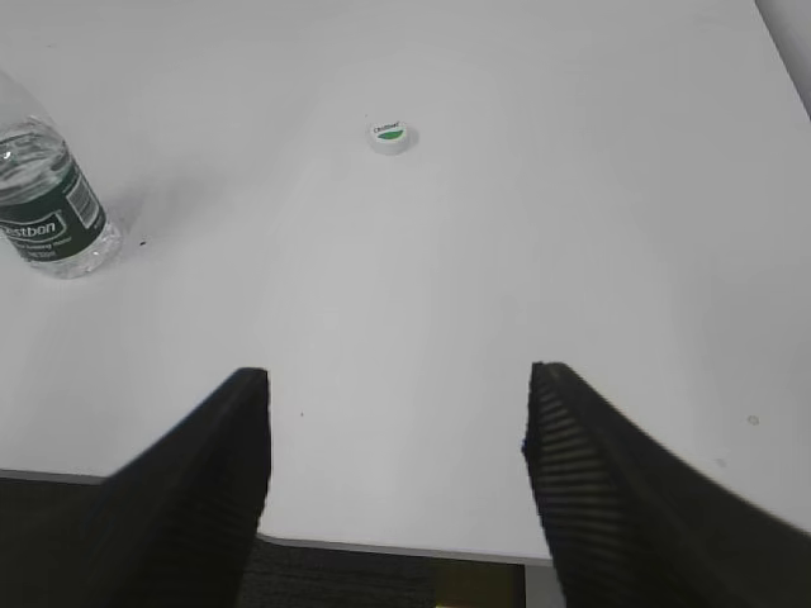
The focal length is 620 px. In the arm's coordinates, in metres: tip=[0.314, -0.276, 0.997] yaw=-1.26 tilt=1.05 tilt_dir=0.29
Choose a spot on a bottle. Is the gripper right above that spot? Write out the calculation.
Bottle: pixel (55, 221)
Spot straight below the gripper: (380, 601)
Gap right in the image ~ -0.195 m
Gap up in the image ~ 0.200 m
Image right, in the arm's axes = (cos(yaw), sin(yaw)) = (cos(-1.26), sin(-1.26)) = (0.306, -0.952)
Image up, in the arm's axes = (-sin(yaw), cos(yaw)) = (0.952, 0.306)
Move = gap right * image right + gap up * image up = -0.195 * (0.306, -0.952) + 0.200 * (0.952, 0.306) = (0.131, 0.247) m
Target = tip + move = (0.314, -0.276) + (0.131, 0.247) = (0.445, -0.029) m
Length of the move = sqrt(0.131**2 + 0.247**2) = 0.280 m
Lined up (within 0.02 m)? 0.280 >= 0.02, so no
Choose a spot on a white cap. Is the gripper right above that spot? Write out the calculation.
White cap: pixel (387, 138)
Spot straight below the gripper: (380, 601)
Gap right in the image ~ 0.003 m
Gap up in the image ~ 0.316 m
Image right, in the arm's axes = (cos(yaw), sin(yaw)) = (cos(-1.26), sin(-1.26)) = (0.306, -0.952)
Image up, in the arm's axes = (-sin(yaw), cos(yaw)) = (0.952, 0.306)
Move = gap right * image right + gap up * image up = 0.003 * (0.306, -0.952) + 0.316 * (0.952, 0.306) = (0.302, 0.094) m
Target = tip + move = (0.314, -0.276) + (0.302, 0.094) = (0.616, -0.182) m
Length of the move = sqrt(0.302**2 + 0.094**2) = 0.316 m
Lined up (within 0.02 m)? 0.316 >= 0.02, so no
